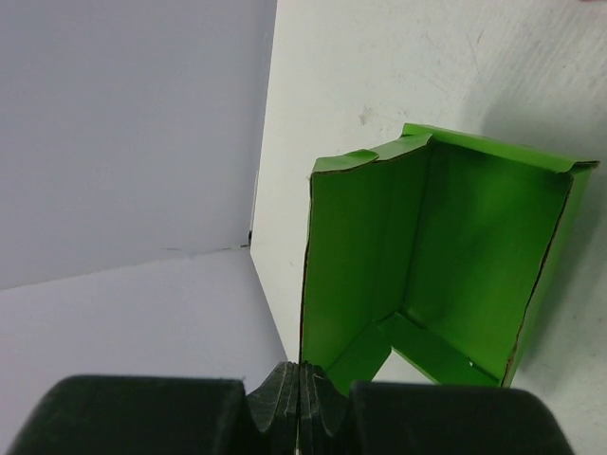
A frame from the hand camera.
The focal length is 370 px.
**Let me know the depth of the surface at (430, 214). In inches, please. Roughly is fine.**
8

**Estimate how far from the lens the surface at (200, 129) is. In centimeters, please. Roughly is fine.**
60

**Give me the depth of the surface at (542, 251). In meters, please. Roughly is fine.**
0.17

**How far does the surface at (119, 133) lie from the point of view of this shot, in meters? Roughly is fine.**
0.55

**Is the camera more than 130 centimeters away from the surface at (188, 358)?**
no

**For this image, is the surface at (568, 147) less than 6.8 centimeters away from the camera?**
no

